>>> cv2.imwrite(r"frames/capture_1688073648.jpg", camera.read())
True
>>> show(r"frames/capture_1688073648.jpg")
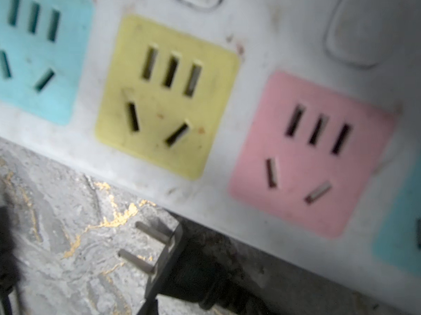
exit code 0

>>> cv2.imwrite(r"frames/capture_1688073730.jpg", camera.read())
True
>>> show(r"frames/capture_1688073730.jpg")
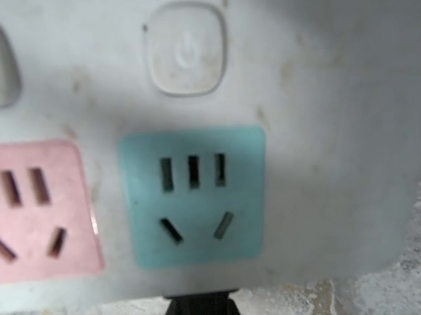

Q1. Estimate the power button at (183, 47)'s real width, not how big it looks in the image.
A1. 1.8 centimetres.

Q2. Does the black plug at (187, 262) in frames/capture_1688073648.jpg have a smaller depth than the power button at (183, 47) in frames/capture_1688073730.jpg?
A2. No.

